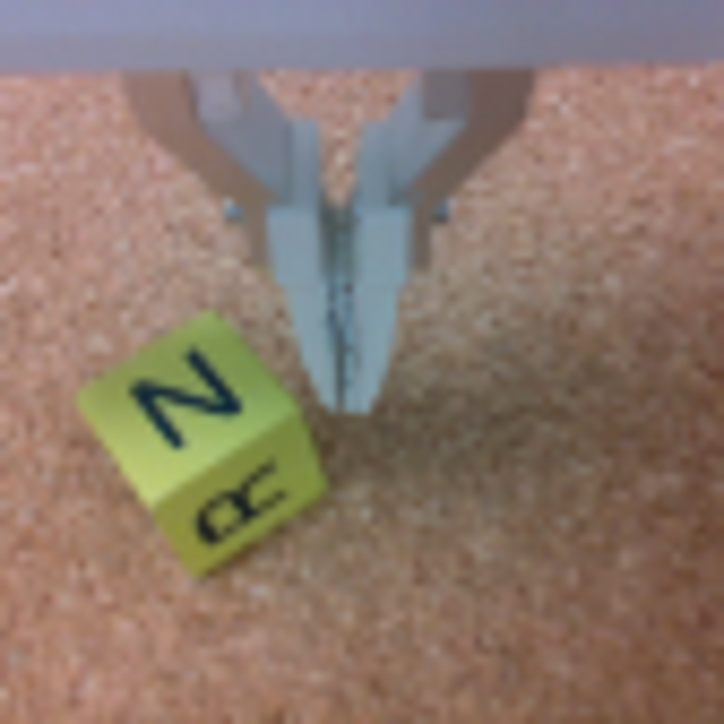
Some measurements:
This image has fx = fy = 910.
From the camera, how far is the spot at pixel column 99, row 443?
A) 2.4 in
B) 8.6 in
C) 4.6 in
B
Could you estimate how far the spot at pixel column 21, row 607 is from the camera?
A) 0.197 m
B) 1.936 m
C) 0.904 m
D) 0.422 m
A
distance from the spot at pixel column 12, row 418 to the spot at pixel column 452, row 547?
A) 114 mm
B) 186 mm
A
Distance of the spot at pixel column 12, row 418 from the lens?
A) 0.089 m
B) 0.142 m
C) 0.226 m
C
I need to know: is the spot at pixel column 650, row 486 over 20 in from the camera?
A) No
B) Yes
A
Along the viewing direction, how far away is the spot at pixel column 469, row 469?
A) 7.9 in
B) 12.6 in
A
